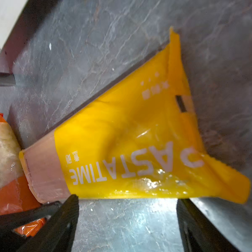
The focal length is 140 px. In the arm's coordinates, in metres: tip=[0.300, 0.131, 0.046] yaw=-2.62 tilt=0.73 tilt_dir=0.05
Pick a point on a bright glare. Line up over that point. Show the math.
Bright glare: pixel (165, 206)
Spot straight below the gripper: (130, 196)
Offset right in the picture ≈ 0.015 m
Offset up in the picture ≈ -0.018 m
Picture right, in the arm's axes = (cos(yaw), sin(yaw)) = (cos(-2.62), sin(-2.62)) = (-0.867, -0.498)
Picture up, in the arm's axes = (-sin(yaw), cos(yaw)) = (0.498, -0.867)
Move = offset right · picture right + offset up · picture up = 0.015 · (-0.867, -0.498) + (-0.018) · (0.498, -0.867) = (-0.022, 0.008) m
New position = tip + move = (0.300, 0.131) + (-0.022, 0.008) = (0.278, 0.139) m
Distance to move = √((-0.022)² + 0.008²) = 0.023 m
Already lined up (within 0.02 m)? 0.023 ≥ 0.02, so no
